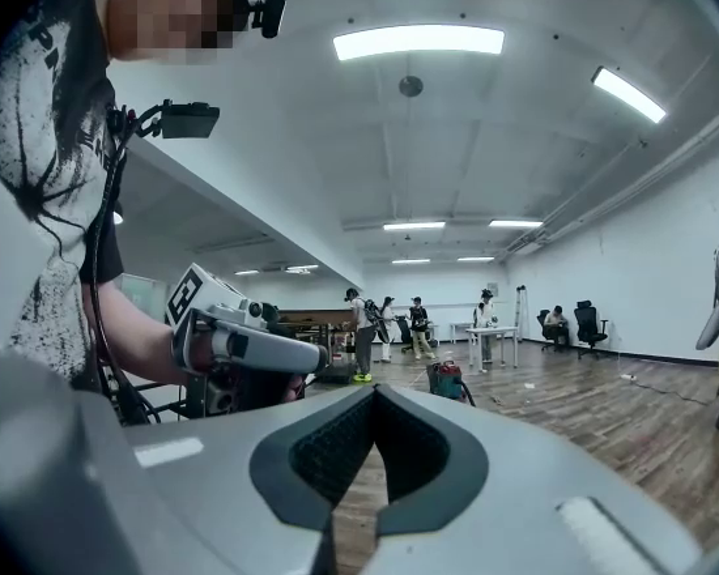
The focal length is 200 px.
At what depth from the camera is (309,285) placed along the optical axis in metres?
6.165

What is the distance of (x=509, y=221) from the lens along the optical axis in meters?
3.232

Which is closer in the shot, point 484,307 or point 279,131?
point 279,131

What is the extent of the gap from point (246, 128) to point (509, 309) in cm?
779.3

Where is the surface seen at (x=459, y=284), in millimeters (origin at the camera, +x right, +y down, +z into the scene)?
(3235, -114, 5958)

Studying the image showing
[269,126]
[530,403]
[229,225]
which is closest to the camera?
[530,403]

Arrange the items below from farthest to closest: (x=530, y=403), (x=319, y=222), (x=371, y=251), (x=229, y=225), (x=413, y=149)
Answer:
(x=371, y=251) → (x=229, y=225) → (x=319, y=222) → (x=413, y=149) → (x=530, y=403)

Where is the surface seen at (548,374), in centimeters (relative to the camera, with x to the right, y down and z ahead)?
(301.4, 141.2, 223.3)

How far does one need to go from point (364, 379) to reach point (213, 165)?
10.839ft

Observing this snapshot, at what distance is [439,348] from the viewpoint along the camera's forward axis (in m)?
5.667

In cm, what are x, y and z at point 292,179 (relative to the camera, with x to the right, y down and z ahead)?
(-103.1, -161.8, 273.7)

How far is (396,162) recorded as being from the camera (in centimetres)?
315.4

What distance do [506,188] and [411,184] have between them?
2.097m

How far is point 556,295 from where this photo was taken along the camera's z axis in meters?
3.785

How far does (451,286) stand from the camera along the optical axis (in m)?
5.989

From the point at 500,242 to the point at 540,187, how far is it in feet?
8.927

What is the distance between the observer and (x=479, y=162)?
2847 millimetres

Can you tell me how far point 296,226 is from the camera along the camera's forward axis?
287.9cm

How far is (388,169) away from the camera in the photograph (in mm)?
3297

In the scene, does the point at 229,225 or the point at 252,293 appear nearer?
the point at 229,225

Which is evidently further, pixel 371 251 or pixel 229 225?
pixel 371 251

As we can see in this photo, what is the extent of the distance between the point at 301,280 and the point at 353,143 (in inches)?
171.91

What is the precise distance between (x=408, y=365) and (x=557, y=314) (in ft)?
12.814
